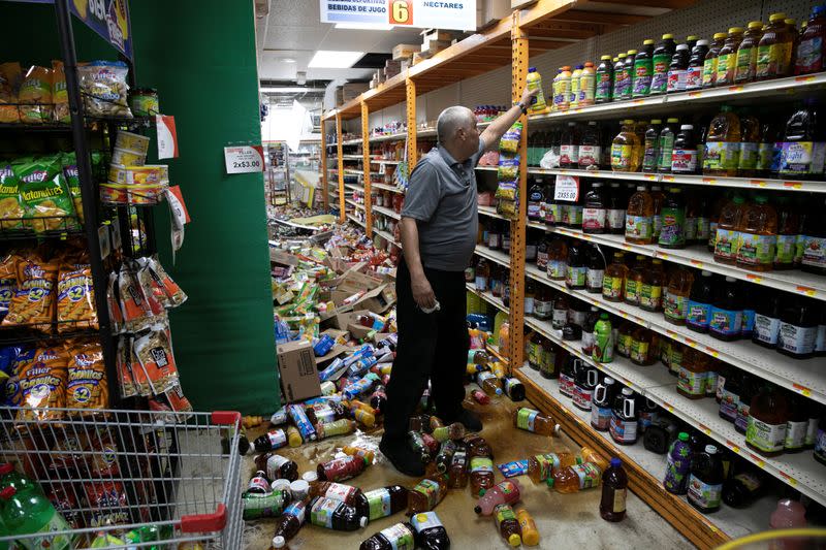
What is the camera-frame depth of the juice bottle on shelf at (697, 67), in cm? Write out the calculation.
Edges: (701, 39), (691, 89)
Physical size across the view ≈ 23.9 cm
Size in the image = √((701 - 691)² + (89 - 39)²) = 51 px
Focal length ≈ 520 px
Distance from the camera = focal length · physical size / size in the image = 520 · 23.9 / 51 = 243.7 cm
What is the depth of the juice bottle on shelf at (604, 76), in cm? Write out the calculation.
Edges: (605, 54), (603, 102)
Physical size across the view ≈ 28.4 cm
Size in the image = √((605 - 603)² + (102 - 54)²) = 48 px
Distance from the camera = focal length · physical size / size in the image = 520 · 28.4 / 48 = 307.7 cm
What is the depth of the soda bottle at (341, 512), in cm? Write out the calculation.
Edges: (308, 509), (366, 521)
Physical size across the view ≈ 29.6 cm
Size in the image = √((366 - 308)² + (521 - 509)²) = 59 px
Distance from the camera = focal length · physical size / size in the image = 520 · 29.6 / 59 = 260.9 cm
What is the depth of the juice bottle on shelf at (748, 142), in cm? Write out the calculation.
Edges: (751, 115), (747, 176)
Physical size across the view ≈ 27.1 cm
Size in the image = √((751 - 747)² + (176 - 115)²) = 61 px
Distance from the camera = focal length · physical size / size in the image = 520 · 27.1 / 61 = 231.0 cm
